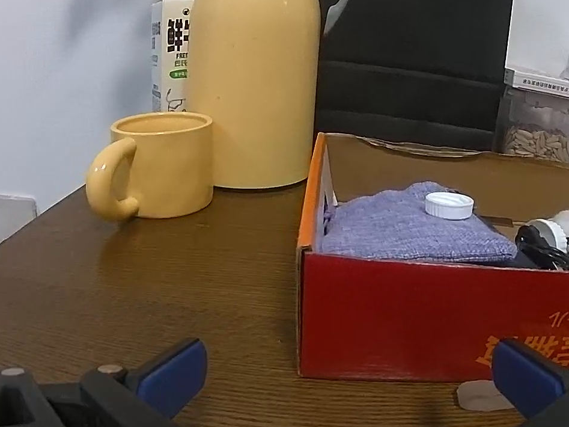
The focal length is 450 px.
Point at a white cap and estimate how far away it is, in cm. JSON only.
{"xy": [441, 205], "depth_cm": 26.2}
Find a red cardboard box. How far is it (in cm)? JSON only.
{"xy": [371, 319], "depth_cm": 19.4}
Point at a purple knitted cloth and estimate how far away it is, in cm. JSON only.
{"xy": [388, 227], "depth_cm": 25.0}
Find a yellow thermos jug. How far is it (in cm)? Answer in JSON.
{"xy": [255, 17], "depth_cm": 38.0}
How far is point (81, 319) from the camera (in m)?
0.23
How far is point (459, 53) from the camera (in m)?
0.52
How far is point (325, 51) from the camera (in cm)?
53.7
